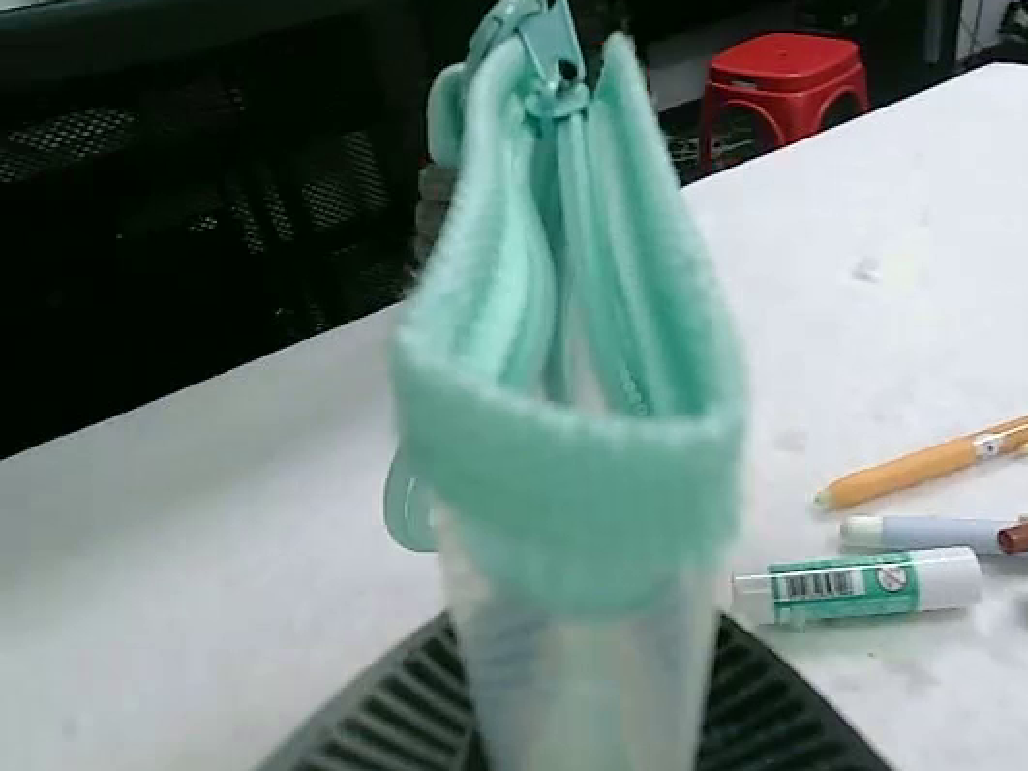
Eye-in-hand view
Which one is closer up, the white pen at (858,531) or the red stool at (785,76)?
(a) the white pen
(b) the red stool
a
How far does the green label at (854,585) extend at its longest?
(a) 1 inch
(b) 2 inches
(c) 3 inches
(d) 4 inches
b
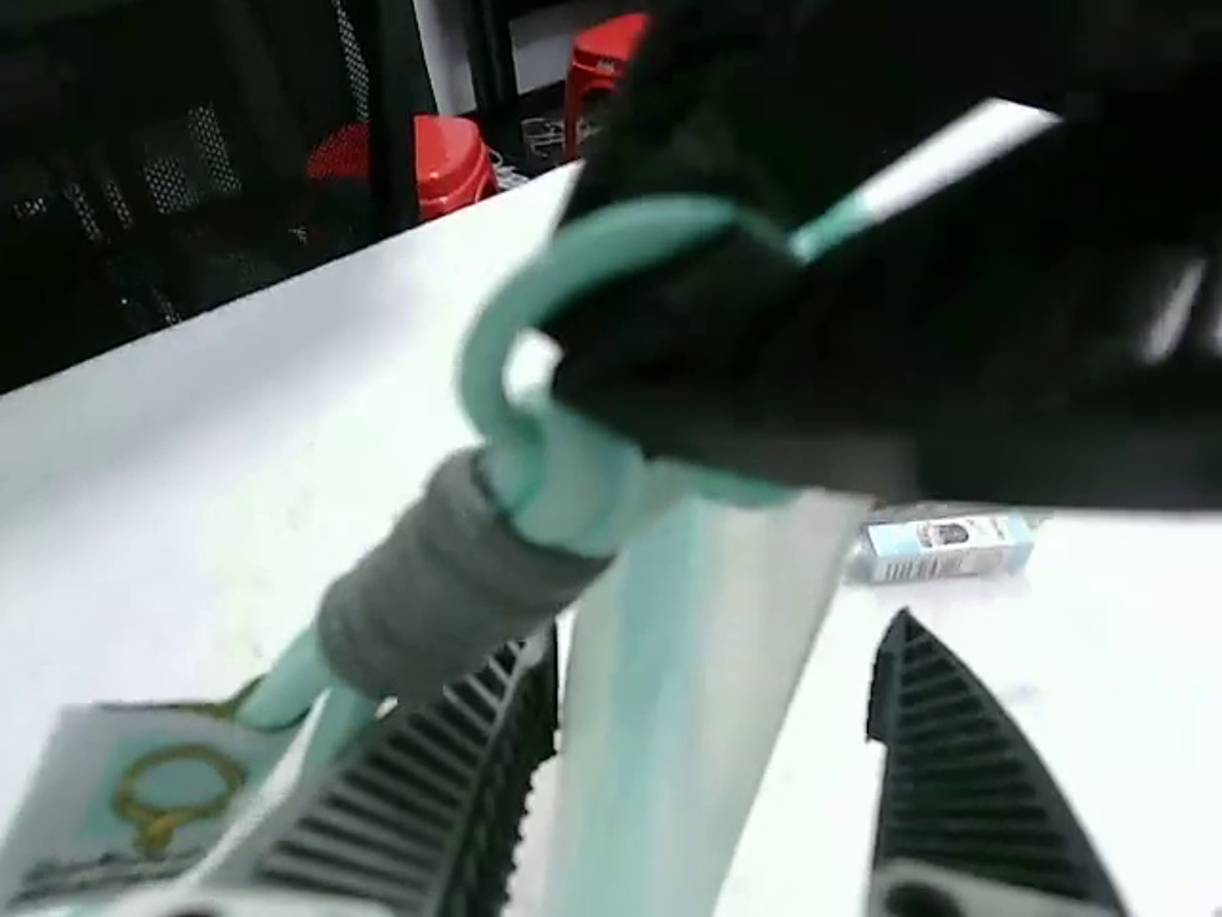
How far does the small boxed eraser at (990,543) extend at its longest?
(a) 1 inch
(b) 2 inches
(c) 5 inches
b
